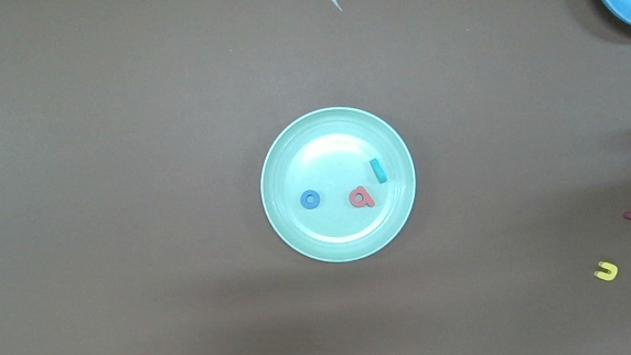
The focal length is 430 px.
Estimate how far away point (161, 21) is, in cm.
54.4
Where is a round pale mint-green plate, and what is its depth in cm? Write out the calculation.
Location: (333, 150)
Opposite edges: (269, 219), (408, 149)
Size in the image = √((408 - 269)² + (219 - 149)²) = 156 px
True size ≈ 19.6 cm
Depth = focal length · true size / size in the image = 430 · 19.6 / 156 = 54.0 cm
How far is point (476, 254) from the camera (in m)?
0.580
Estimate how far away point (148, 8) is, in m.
0.542
